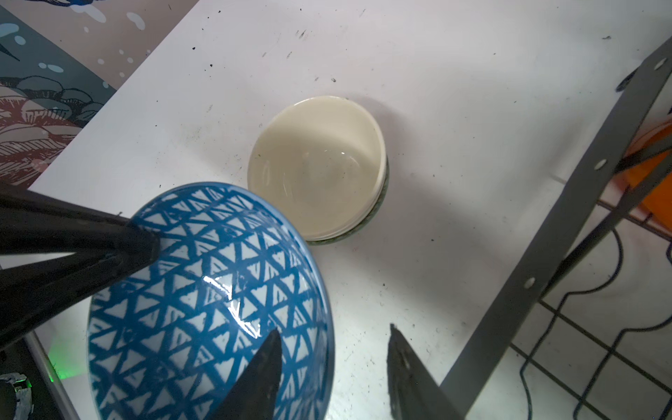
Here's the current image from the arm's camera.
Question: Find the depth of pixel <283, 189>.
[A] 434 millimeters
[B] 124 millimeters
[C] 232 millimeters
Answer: C

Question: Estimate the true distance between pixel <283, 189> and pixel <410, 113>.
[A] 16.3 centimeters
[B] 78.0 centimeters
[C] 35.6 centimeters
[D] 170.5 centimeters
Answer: A

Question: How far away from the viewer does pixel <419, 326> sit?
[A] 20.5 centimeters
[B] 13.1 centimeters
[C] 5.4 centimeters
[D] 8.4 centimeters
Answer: A

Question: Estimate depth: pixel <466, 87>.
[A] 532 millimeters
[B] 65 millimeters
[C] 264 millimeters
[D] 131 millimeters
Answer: C

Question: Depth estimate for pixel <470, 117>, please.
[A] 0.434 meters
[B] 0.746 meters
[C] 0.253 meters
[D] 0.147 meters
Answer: C

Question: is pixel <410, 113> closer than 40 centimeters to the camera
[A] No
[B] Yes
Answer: B

